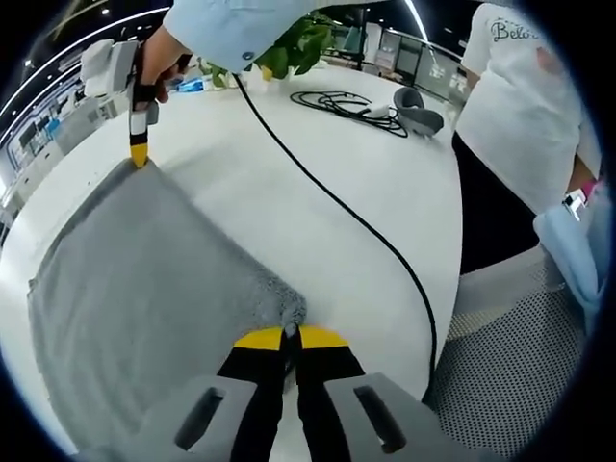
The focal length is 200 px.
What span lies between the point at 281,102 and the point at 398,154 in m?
0.314

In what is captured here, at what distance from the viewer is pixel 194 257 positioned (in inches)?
6.15

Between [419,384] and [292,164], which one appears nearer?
[419,384]

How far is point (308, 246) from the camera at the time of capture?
18.9cm

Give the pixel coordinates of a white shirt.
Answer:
[525, 106]

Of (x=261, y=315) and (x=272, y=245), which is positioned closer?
(x=261, y=315)

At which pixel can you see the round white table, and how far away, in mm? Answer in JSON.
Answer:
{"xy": [289, 207], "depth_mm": 216}

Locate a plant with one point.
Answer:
[289,48]

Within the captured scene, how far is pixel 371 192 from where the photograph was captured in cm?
24.3

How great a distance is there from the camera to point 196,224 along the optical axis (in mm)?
179

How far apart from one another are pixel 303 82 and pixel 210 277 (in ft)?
2.514

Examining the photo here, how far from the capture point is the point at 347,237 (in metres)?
0.199

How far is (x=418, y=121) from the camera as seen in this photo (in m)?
0.369

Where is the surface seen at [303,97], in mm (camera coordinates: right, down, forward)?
(4, -374, 468)

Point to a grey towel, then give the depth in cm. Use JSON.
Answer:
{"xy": [144, 289], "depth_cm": 13.0}

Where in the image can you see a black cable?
[356,217]

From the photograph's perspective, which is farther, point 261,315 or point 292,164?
point 292,164

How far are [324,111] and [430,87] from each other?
663.7 cm

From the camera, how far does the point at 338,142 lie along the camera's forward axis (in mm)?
315

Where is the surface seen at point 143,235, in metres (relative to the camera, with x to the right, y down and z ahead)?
(-0.155, 0.000, 0.157)

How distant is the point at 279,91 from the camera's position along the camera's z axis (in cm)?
50.2

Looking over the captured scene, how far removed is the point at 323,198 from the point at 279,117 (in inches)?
9.81
